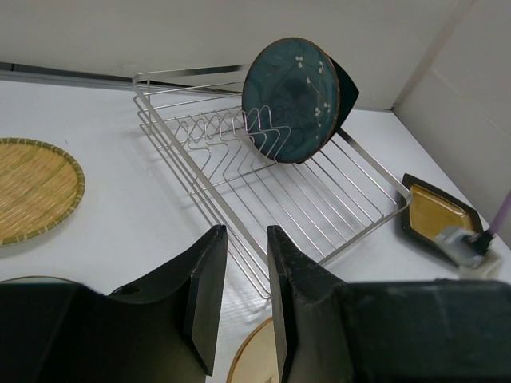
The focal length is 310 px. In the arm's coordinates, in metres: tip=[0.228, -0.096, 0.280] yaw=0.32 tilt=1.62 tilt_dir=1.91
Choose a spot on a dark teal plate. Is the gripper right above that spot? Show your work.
Dark teal plate: at (293, 79)
Going straight down, the gripper lands at: (177, 370)
Error right in the picture ~ 0.107 m
Error up in the picture ~ 0.414 m
Picture right, in the arm's axes = (cos(yaw), sin(yaw)) = (cos(0.32), sin(0.32)) = (0.949, 0.315)
Picture up, in the arm's axes = (-sin(yaw), cos(yaw)) = (-0.315, 0.949)
Move = error right * picture right + error up * picture up = 0.107 * (0.949, 0.315) + 0.414 * (-0.315, 0.949) = (-0.029, 0.427) m
Goal = tip + move = (0.228, -0.096) + (-0.029, 0.427) = (0.199, 0.331) m
Distance to move = sqrt((-0.029)**2 + 0.427**2) = 0.428 m
Lined up (within 0.02 m)? 0.428 >= 0.02, so no
